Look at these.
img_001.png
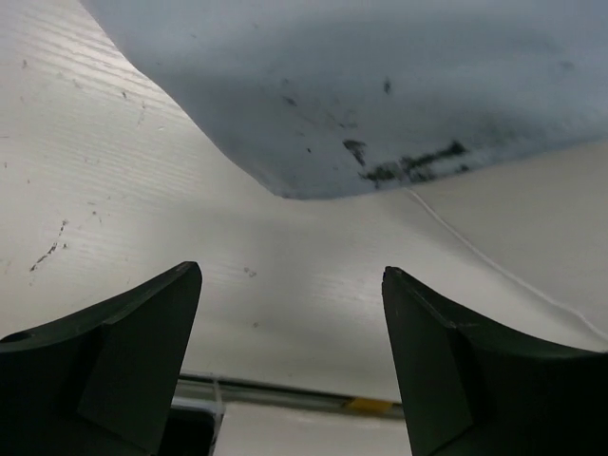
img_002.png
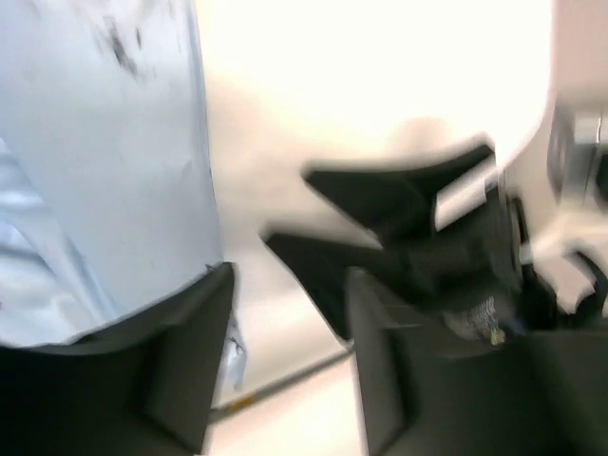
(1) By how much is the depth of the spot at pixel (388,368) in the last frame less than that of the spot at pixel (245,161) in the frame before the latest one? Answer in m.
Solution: 0.162 m
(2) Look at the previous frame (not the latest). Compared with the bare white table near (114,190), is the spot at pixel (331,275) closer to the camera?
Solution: nope
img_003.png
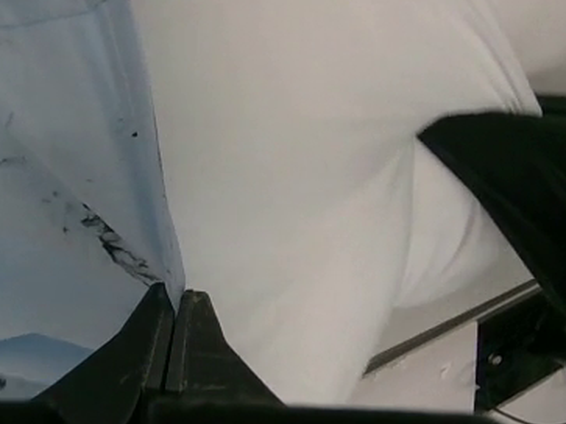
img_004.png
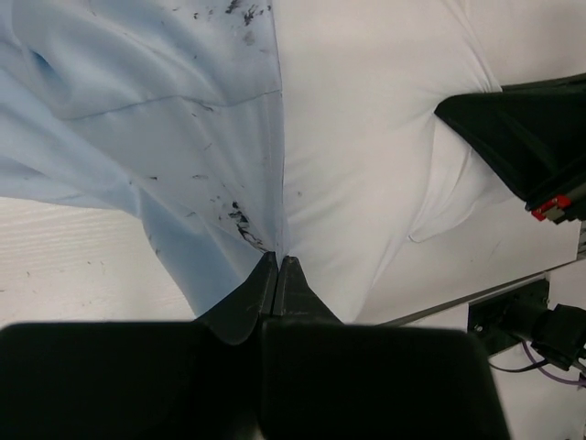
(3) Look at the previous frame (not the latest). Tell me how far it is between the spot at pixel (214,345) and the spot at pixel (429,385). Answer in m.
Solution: 0.531 m
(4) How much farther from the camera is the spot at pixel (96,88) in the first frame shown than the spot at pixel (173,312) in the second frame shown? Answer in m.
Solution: 0.113 m
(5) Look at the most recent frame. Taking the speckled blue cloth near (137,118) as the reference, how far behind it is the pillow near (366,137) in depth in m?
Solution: 0.041 m
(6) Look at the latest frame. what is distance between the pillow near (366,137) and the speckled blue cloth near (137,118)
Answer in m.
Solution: 0.131 m
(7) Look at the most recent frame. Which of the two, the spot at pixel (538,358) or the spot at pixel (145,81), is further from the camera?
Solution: the spot at pixel (538,358)
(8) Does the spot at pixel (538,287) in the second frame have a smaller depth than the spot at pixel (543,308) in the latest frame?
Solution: yep
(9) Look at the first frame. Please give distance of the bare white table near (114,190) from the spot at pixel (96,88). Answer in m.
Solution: 0.059 m
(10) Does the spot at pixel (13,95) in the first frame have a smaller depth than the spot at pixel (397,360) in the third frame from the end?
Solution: nope
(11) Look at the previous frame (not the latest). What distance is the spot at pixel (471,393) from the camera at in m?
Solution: 0.634 m
